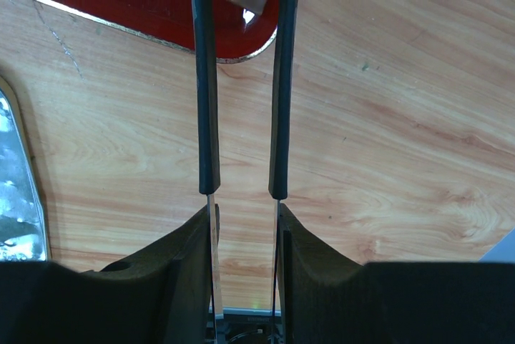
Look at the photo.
### How much do the fingers need to go left or right to get in line with the shiny silver tray seen at [1, 213] in m?
0.181 meters left.

### What distance lies between the glossy red tray seen at [157, 19] and the tips of the gripper in m?
0.112 meters.

### Along the direction of approach, how far does the shiny silver tray seen at [1, 213] lie ahead of the tips in m?
0.037 meters.

